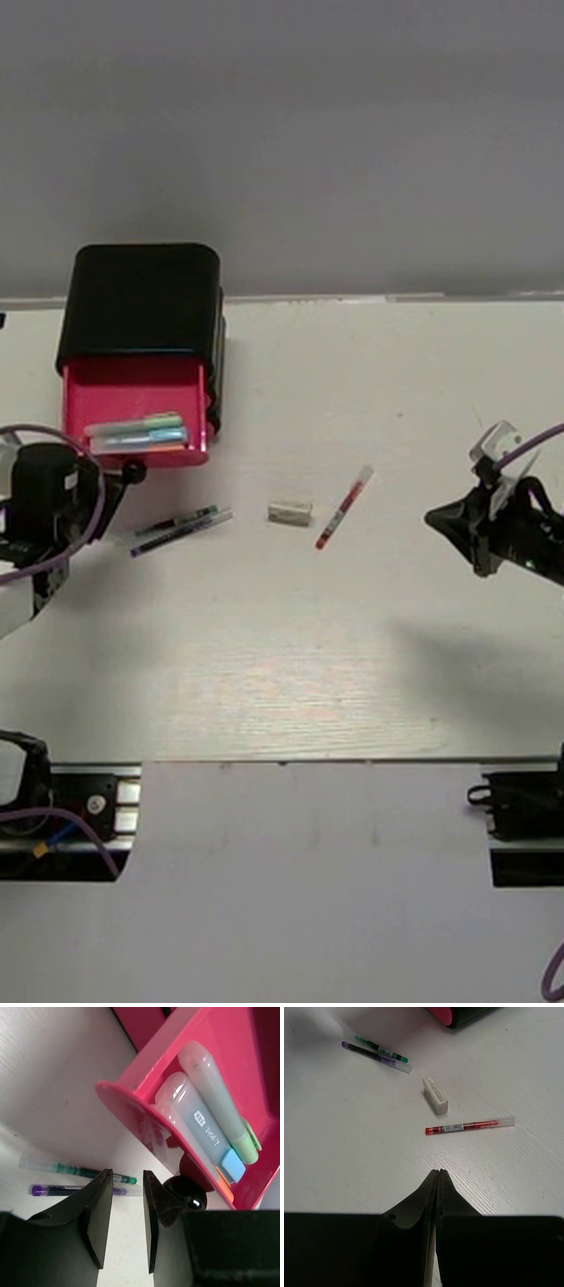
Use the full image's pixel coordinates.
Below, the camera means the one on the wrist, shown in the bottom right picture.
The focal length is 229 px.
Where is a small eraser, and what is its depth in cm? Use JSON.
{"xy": [436, 1094], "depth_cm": 34.6}
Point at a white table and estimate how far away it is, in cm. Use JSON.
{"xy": [536, 1077], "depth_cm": 40.0}
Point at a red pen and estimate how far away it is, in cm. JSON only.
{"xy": [468, 1126], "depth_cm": 35.2}
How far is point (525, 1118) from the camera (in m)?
0.37
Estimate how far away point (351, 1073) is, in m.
0.40
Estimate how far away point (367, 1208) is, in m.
0.31
